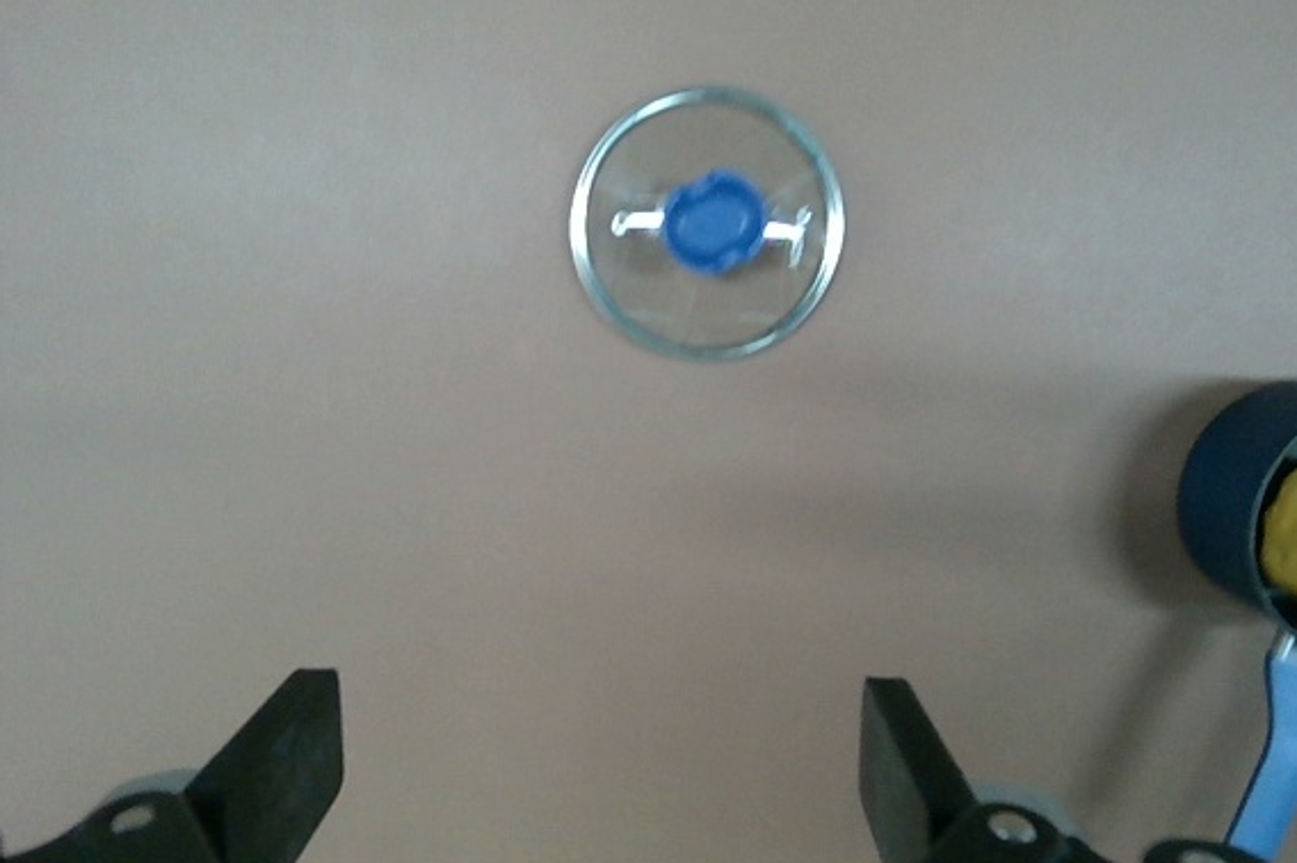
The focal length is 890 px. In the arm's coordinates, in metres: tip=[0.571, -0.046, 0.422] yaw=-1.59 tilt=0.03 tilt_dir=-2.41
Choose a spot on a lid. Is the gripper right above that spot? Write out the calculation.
Lid: at (709, 202)
Where the gripper would land: (631, 418)
Error right in the image ≈ 0.050 m
Error up in the image ≈ 0.134 m
Image right, in the arm's axes = (cos(yaw), sin(yaw)) = (cos(-1.59), sin(-1.59)) = (-0.019, -1.000)
Image up, in the arm's axes = (-sin(yaw), cos(yaw)) = (1.000, -0.019)
Move = error right × image right + error up × image up = 0.050 × (-0.019, -1.000) + 0.134 × (1.000, -0.019) = (0.133, -0.053) m
New position = tip + move = (0.571, -0.046) + (0.133, -0.053) = (0.704, -0.099) m
Length of the move = √(0.133² + (-0.053)²) = 0.143 m
Lined up (within 0.02 m)? 0.143 ≥ 0.02, so no
